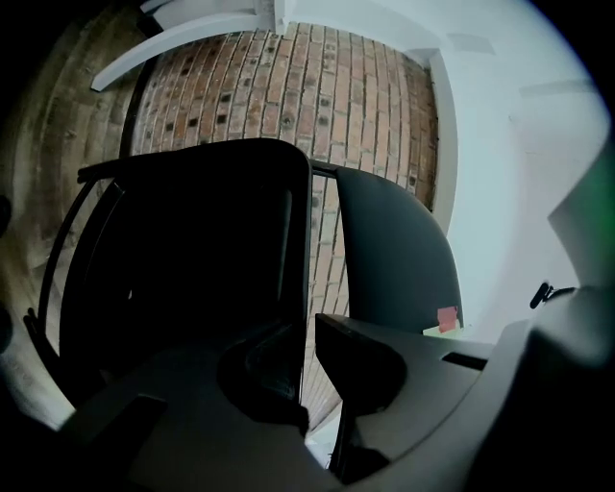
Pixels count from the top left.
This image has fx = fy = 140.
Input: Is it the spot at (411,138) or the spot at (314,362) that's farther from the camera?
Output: the spot at (314,362)
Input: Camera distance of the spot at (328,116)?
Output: 405 millimetres
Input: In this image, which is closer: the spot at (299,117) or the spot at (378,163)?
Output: the spot at (299,117)
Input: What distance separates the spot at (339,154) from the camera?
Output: 450 millimetres
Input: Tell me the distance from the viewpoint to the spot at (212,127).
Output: 367 millimetres
